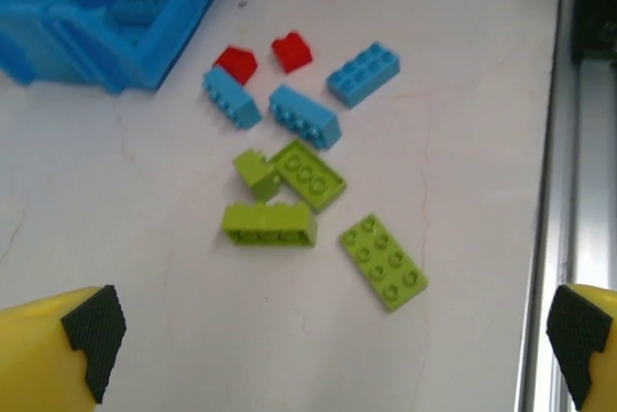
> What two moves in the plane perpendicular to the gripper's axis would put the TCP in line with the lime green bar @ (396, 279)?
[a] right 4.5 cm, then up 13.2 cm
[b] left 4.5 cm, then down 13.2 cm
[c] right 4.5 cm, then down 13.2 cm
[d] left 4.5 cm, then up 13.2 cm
c
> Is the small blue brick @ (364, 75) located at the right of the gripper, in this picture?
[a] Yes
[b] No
a
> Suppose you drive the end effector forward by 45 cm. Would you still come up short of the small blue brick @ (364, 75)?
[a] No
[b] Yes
a
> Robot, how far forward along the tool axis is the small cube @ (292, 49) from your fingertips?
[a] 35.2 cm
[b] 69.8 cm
a
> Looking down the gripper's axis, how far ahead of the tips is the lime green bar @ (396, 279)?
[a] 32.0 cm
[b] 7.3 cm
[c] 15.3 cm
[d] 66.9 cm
c
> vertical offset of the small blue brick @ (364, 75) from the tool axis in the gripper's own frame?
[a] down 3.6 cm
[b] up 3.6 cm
a
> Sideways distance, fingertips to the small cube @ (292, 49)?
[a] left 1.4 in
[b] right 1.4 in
a
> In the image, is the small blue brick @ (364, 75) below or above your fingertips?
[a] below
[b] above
b
